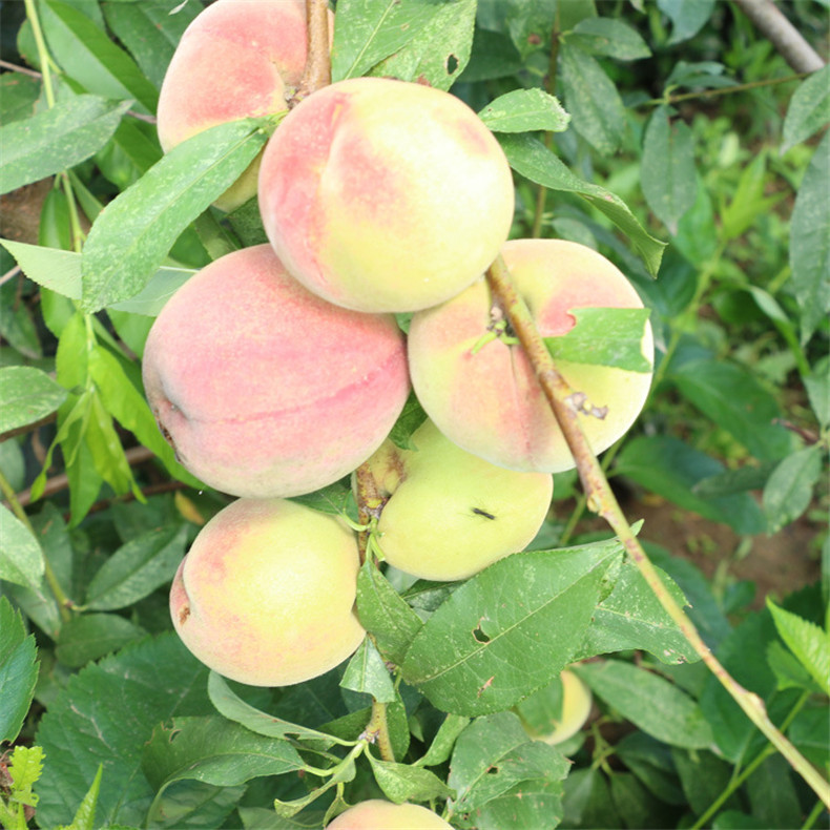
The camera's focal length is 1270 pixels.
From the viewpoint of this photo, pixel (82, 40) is 0.492 m away.
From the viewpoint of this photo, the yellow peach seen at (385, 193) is 0.312 m away.
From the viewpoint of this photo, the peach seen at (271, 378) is 0.338 m away.
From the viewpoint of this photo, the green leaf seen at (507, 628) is 0.372 m away.
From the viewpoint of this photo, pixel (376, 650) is 0.407 m away.
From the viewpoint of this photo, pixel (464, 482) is 0.377 m away.
